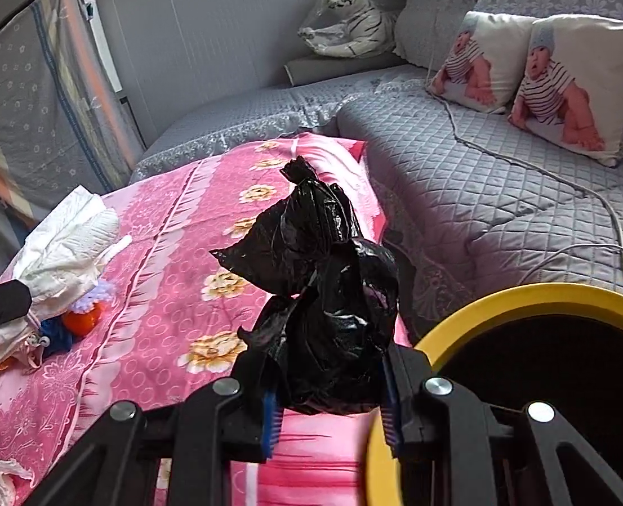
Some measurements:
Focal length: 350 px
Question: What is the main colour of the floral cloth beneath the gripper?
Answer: Mostly pink

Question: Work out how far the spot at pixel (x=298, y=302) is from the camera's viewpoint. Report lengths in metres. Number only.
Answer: 0.109

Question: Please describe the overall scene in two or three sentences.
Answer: A gripper holds a crumpled black plastic bag above a surface covered with a floral cloth, beside a round container with a yellow rim. Behind it is a sofa with a quilted grey cover and printed cushions. Several crumpled items lie on the cloth at the left.

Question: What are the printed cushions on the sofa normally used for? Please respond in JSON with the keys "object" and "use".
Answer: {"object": "cushion", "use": "providing comfort and support when sitting or reclining"}

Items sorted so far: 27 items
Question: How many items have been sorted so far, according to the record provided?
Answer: 27 items

